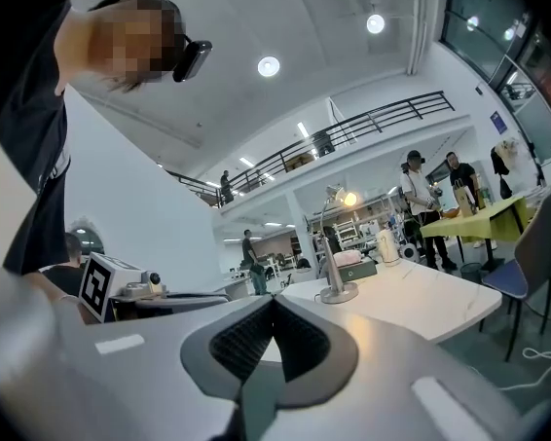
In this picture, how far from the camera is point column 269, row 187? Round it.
About 3.7m
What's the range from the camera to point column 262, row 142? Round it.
About 5.6m
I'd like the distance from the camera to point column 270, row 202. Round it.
About 4.1m
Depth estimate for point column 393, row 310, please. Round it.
About 0.3m
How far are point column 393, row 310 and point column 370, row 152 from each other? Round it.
About 3.5m
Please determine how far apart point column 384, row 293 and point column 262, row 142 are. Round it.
About 6.3m
